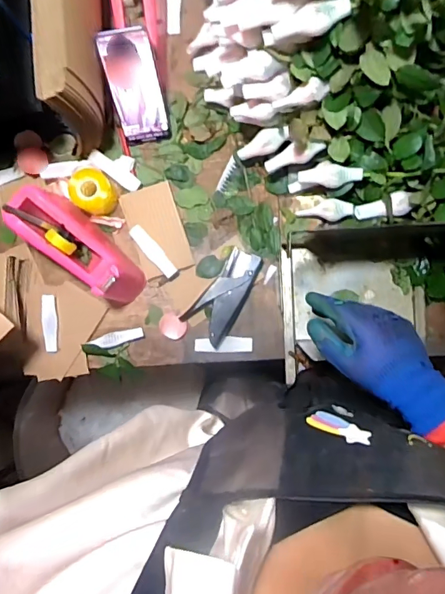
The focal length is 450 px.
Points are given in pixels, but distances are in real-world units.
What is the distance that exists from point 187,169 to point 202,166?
0.024 m

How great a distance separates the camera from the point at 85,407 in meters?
1.341

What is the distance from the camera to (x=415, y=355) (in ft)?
1.586

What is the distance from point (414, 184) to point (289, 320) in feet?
0.849

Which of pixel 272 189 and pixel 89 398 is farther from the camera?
pixel 89 398

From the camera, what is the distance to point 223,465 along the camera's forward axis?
32.1 cm

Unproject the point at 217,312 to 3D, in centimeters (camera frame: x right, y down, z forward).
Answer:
(-0.8, 2.4, 68.7)

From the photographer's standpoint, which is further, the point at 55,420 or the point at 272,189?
the point at 55,420

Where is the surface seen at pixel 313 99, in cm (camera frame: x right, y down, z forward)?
(11.7, -25.4, 57.6)

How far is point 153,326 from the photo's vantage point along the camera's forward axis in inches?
27.89

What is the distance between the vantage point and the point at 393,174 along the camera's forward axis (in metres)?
0.607

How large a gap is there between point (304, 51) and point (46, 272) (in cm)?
49.2

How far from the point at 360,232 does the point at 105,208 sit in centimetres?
38.9

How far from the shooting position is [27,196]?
620mm

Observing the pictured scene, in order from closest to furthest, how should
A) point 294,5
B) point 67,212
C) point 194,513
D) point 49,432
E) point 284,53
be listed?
point 194,513 → point 294,5 → point 284,53 → point 67,212 → point 49,432

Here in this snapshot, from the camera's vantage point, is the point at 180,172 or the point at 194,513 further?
the point at 180,172

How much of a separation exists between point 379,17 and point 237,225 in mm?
321

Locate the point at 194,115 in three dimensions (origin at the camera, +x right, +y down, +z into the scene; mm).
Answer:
(-44, -282, 697)

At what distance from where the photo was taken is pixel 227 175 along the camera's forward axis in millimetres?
700

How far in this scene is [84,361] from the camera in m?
0.708

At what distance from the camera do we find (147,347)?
0.708 meters

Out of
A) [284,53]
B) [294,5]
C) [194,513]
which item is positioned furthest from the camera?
[284,53]

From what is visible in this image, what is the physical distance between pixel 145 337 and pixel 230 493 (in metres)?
0.439
